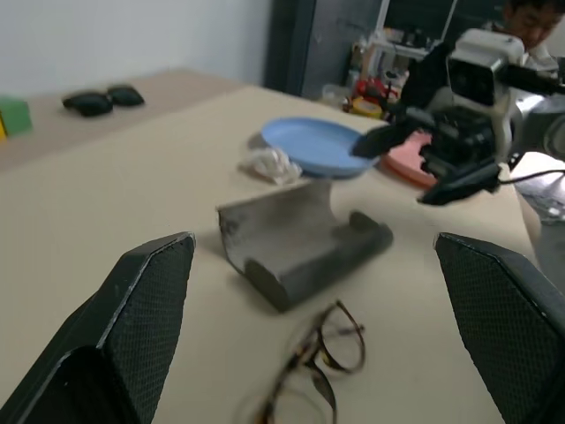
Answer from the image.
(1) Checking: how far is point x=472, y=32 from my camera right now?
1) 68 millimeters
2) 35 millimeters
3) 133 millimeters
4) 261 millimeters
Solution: 4
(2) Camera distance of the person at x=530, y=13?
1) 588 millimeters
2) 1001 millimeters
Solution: 2
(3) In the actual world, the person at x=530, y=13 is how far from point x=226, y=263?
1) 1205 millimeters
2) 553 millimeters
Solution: 1
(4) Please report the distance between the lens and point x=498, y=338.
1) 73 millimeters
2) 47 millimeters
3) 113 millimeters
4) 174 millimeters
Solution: 1
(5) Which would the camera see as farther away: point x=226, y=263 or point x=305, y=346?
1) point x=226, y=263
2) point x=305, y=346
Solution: 1
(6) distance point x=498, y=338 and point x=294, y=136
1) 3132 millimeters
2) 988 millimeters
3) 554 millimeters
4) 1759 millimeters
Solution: 3
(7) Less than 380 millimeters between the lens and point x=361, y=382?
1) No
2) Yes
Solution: 2
